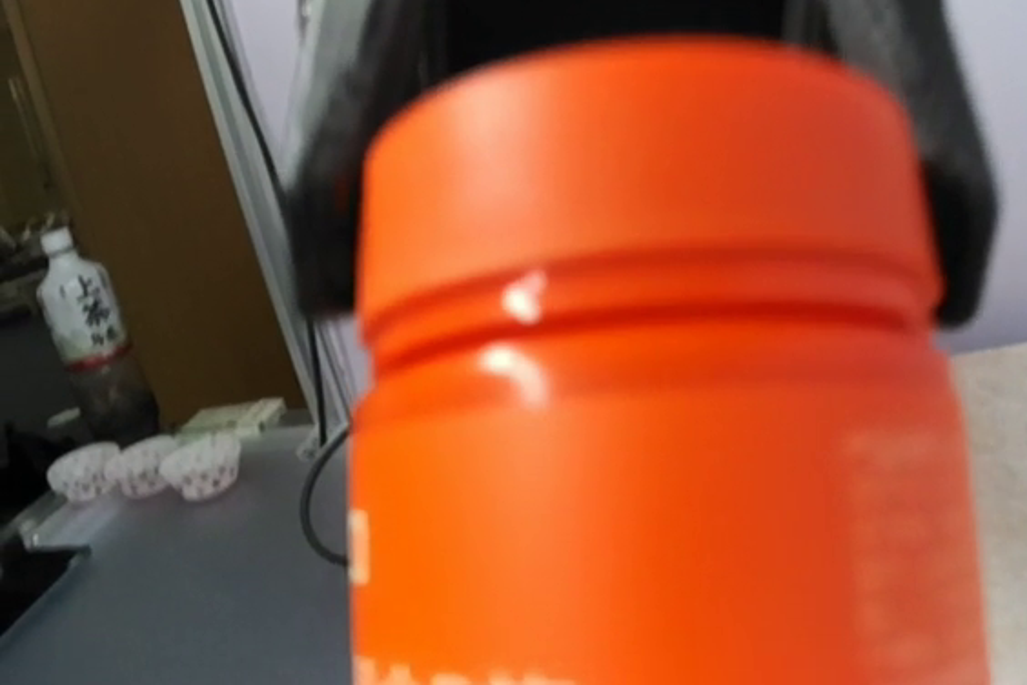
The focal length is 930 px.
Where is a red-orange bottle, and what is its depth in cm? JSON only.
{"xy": [661, 452], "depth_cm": 5.5}
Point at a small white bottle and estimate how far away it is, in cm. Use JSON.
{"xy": [79, 303], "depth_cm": 80.3}
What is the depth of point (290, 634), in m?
0.531
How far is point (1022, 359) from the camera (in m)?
0.645
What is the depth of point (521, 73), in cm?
6.6
